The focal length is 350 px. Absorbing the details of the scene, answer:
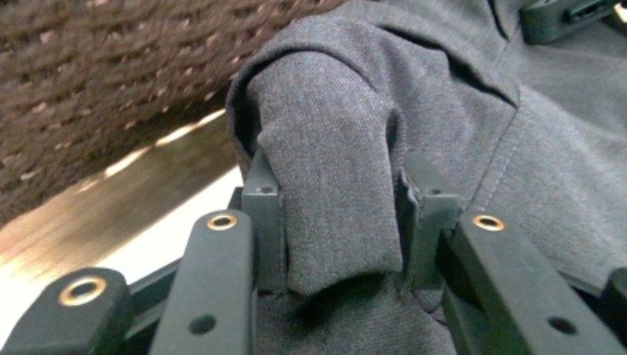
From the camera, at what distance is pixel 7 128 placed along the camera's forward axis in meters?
0.11

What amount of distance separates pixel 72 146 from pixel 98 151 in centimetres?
1.4

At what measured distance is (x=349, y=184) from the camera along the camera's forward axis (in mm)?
82

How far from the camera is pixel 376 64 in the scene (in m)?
0.11

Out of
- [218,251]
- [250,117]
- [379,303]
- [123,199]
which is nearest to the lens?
[218,251]

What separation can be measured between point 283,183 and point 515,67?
0.661 ft

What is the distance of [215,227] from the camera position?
2.84 inches

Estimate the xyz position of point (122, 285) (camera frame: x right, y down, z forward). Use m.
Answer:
(-0.033, 0.019, 0.059)

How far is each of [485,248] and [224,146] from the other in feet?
0.47

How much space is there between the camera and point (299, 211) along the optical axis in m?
0.08

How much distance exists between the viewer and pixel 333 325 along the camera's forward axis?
0.09 metres

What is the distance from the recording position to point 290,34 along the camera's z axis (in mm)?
100

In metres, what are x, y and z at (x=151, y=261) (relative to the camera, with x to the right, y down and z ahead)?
(-0.070, 0.036, 0.149)

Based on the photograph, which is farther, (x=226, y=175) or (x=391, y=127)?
(x=226, y=175)

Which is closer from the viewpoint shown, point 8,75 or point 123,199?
point 8,75

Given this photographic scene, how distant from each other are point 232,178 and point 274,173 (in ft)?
0.31

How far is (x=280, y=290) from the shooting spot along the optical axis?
8.4cm

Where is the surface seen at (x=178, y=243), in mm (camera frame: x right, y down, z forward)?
(-60, 30, 155)

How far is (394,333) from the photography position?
8.7 cm

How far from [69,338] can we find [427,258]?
71 mm

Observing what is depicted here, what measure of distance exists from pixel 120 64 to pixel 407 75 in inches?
4.03

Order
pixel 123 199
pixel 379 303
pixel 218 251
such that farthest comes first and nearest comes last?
pixel 123 199 → pixel 379 303 → pixel 218 251

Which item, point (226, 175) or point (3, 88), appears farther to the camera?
point (226, 175)
